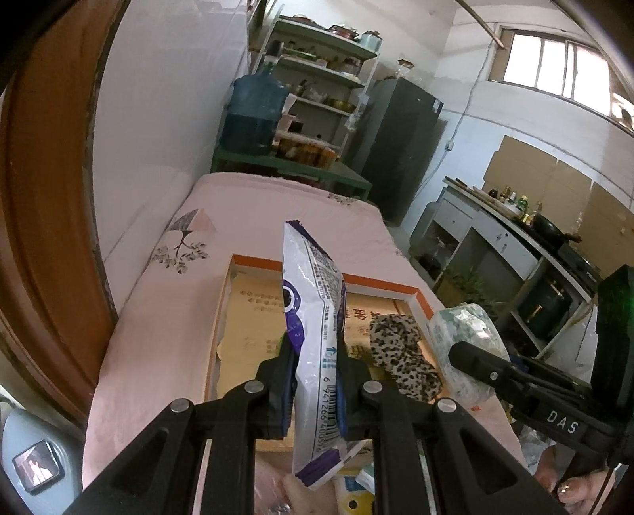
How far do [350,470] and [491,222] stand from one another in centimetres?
140.1

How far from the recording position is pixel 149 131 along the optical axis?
0.207m

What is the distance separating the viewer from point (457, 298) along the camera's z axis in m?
1.294

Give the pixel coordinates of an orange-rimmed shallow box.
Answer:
(380, 285)

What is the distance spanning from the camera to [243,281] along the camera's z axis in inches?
12.18

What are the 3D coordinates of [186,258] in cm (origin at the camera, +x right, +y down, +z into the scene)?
(-18.2, -2.5, 31.0)

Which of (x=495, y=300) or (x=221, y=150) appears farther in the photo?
(x=495, y=300)

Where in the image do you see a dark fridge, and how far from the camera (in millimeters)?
(400,147), 1983 millimeters

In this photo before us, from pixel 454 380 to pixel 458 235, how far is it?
1.469 meters

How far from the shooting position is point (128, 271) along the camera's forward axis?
23.6 centimetres

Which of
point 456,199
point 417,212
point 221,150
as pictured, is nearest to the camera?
point 221,150

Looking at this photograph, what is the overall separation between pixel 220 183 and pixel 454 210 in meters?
1.406

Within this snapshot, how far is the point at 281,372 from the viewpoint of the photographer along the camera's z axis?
8.5 cm

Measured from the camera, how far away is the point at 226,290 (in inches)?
10.36

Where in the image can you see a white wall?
[159,139]

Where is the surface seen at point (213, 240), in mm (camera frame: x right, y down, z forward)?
(-164, -59, 369)

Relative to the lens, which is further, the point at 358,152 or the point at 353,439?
the point at 358,152

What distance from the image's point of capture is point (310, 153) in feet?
3.548

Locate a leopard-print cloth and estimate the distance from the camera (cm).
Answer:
(400, 357), 24.8 cm

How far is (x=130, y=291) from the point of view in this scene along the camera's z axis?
0.789 ft

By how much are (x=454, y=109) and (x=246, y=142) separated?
2.158 metres
